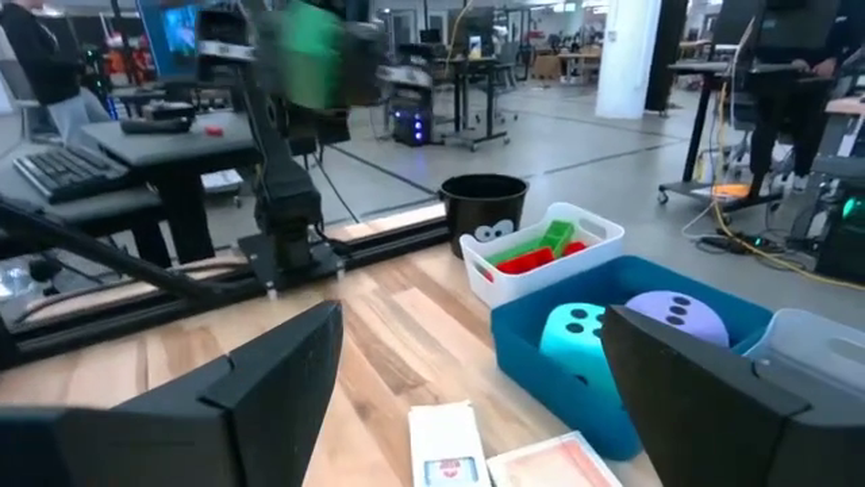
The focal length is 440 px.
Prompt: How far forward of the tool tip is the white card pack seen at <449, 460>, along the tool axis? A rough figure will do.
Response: about 7 inches

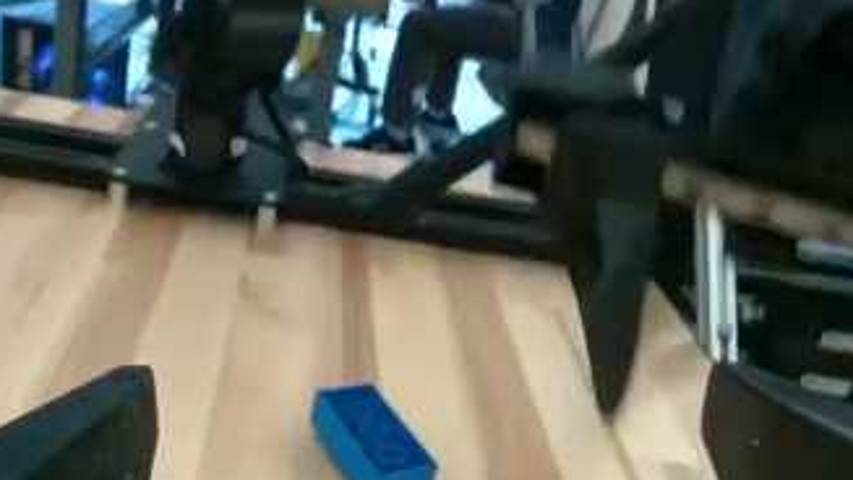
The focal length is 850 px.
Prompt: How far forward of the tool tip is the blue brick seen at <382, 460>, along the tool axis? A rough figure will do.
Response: about 9 inches

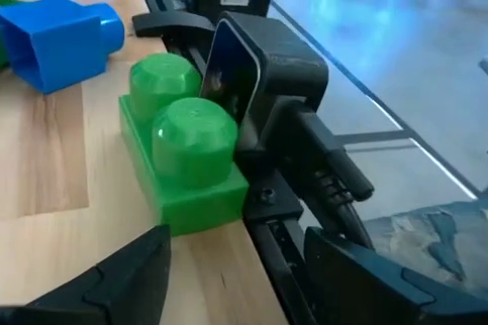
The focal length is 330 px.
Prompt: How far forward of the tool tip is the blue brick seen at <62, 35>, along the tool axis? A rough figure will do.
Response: about 3 inches

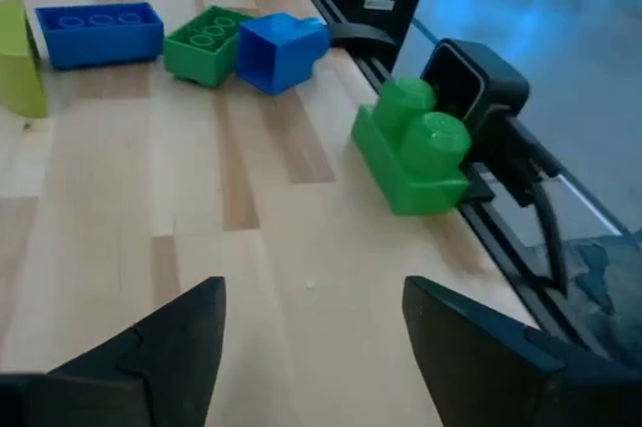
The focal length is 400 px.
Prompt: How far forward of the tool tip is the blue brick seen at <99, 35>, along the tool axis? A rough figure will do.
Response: about 6 inches

